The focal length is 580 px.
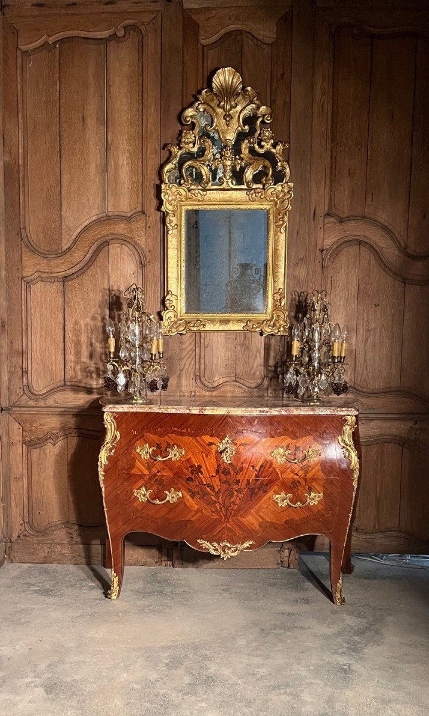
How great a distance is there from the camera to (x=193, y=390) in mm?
3291

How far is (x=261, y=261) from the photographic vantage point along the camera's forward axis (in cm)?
321

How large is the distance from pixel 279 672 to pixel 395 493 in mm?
1415

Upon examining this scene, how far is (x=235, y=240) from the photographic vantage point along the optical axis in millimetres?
3195

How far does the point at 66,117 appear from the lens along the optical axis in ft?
10.6

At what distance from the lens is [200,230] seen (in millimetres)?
3209

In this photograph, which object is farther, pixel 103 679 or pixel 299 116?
pixel 299 116

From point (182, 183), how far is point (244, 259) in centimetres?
54

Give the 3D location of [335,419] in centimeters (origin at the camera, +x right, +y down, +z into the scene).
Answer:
(58, 29, 276)

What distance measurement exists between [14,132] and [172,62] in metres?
0.96

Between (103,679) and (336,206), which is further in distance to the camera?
(336,206)

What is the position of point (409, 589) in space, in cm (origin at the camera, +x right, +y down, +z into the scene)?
(101, 121, 302)

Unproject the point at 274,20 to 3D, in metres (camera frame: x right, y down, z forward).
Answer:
(0.32, -1.82, 3.12)

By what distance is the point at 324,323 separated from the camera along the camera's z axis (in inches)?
121

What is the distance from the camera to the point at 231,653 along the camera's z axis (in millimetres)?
2393

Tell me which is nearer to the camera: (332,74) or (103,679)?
(103,679)

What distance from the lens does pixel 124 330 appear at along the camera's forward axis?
9.73 ft

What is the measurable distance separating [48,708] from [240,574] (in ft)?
4.52

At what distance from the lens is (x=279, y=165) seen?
3162 millimetres

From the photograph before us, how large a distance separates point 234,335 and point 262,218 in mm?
663

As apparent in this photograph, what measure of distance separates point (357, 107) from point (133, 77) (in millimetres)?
1243

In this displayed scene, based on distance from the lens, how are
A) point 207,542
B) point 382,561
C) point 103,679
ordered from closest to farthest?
point 103,679 < point 207,542 < point 382,561

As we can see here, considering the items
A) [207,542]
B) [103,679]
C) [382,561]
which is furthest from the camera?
[382,561]
